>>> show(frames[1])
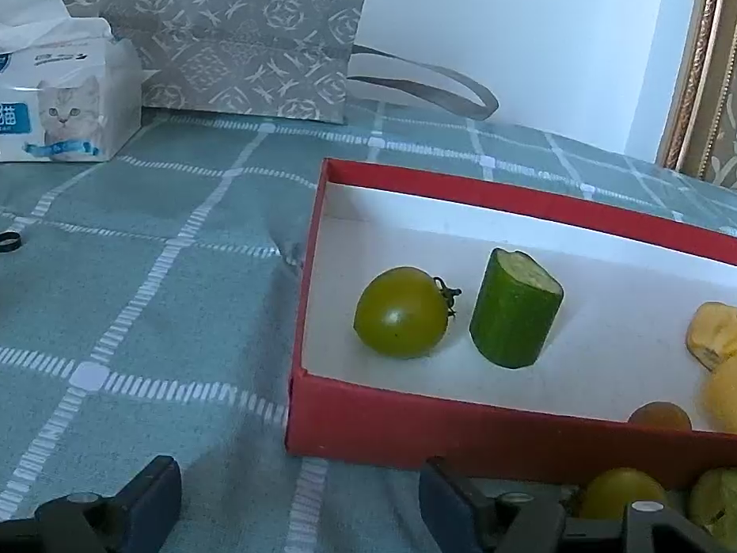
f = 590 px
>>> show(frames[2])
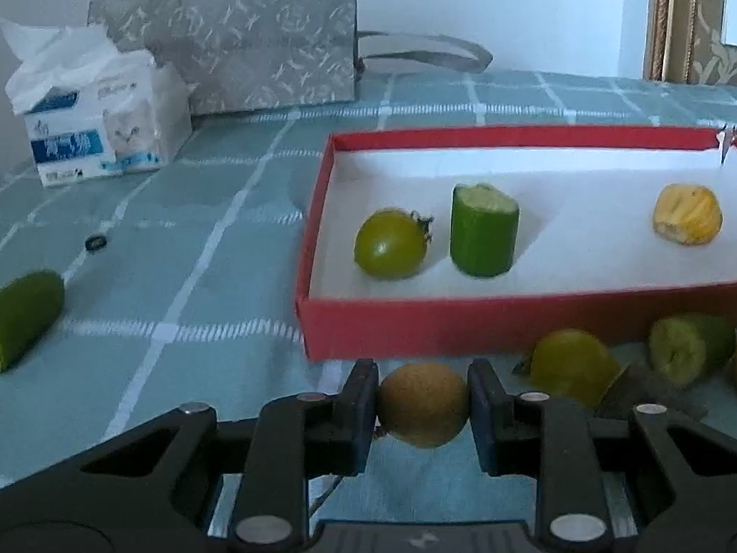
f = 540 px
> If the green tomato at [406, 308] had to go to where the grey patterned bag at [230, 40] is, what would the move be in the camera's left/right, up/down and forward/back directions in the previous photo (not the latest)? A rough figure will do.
left by 98 millimeters, then up by 230 millimeters, then forward by 232 millimeters
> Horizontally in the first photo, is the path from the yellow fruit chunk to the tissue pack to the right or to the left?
left
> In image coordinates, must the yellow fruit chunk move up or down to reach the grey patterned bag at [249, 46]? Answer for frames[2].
up
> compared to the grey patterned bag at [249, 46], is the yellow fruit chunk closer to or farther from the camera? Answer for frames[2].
closer
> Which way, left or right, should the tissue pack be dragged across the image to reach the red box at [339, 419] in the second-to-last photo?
right
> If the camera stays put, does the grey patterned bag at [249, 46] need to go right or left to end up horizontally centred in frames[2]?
right
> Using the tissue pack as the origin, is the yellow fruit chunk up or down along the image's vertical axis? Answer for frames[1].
down
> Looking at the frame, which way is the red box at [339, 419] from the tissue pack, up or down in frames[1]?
down
